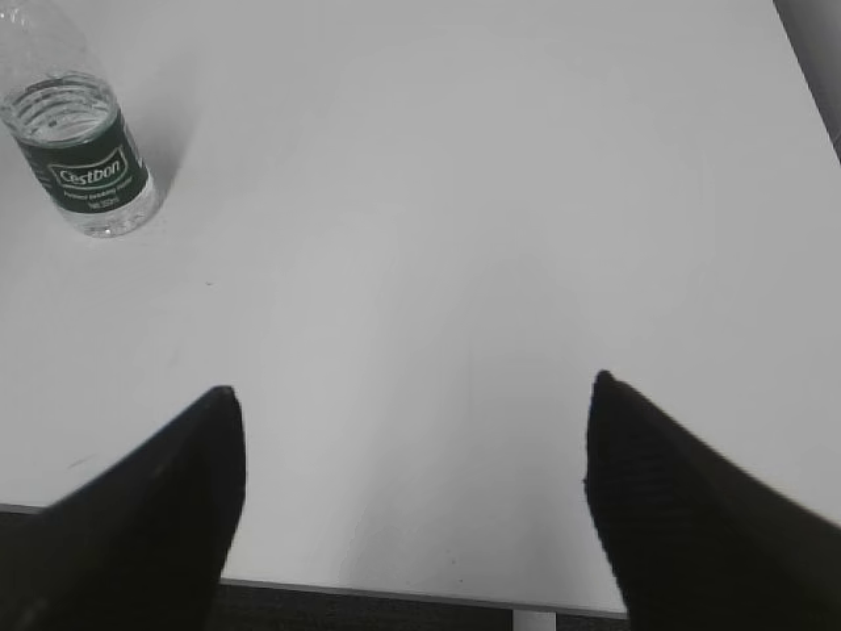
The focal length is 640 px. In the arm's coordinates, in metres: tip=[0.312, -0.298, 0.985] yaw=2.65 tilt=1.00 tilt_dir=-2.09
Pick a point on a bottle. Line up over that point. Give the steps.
Bottle: at (59, 111)
Going straight down, the gripper lands at: (395, 596)
Offset right in the picture ≈ -0.179 m
Offset up in the picture ≈ 0.227 m
Picture right, in the arm's axes = (cos(yaw), sin(yaw)) = (cos(2.65), sin(2.65)) = (-0.882, 0.472)
Picture up, in the arm's axes = (-sin(yaw), cos(yaw)) = (-0.472, -0.882)
Move = offset right × picture right + offset up × picture up = -0.179 × (-0.882, 0.472) + 0.227 × (-0.472, -0.882) = (0.051, -0.285) m
Goal = tip + move = (0.312, -0.298) + (0.051, -0.285) = (0.363, -0.583) m
Distance to move = √(0.051² + (-0.285)²) = 0.290 m
Lined up already (within 0.02 m)? 0.290 ≥ 0.02, so no
